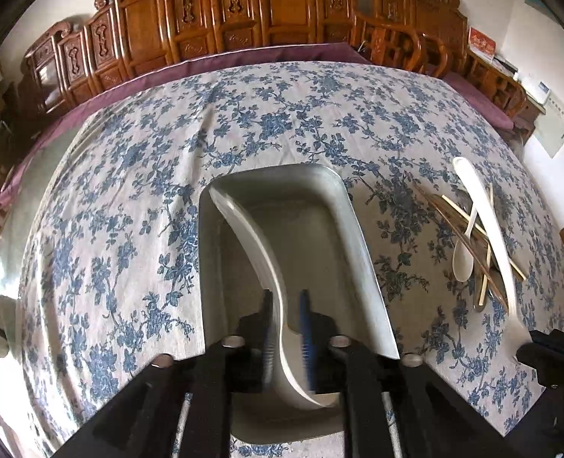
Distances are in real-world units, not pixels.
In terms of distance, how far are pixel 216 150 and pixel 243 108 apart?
4.39 inches

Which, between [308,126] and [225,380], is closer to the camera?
[225,380]

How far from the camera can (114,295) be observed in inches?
7.70

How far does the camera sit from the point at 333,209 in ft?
0.731

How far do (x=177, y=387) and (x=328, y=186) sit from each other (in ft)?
0.635

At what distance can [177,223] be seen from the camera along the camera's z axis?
0.238m

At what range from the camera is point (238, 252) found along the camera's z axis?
218mm

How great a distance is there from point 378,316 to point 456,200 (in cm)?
22.6

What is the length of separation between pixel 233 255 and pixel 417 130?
0.359 metres

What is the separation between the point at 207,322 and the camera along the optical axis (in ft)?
0.465

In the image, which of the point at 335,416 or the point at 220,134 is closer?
the point at 335,416

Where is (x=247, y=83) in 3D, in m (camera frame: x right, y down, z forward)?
(-0.071, -0.297, 0.401)

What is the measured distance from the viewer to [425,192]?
0.257 metres

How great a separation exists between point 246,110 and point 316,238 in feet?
0.838

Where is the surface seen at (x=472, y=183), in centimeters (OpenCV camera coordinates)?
(11.6, -2.9, 10.5)

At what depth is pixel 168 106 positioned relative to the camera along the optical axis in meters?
0.374

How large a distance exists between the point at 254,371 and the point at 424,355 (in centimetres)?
18.4

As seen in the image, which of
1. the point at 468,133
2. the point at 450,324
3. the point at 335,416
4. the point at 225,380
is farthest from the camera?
the point at 468,133

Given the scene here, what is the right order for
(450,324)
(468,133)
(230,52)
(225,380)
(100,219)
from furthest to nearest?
1. (230,52)
2. (468,133)
3. (100,219)
4. (450,324)
5. (225,380)

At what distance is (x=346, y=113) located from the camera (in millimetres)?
340

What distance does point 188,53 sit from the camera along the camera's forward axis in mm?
824

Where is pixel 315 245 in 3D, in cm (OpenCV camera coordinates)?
(3.2, 1.6, 22.2)

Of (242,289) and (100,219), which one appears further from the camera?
(100,219)
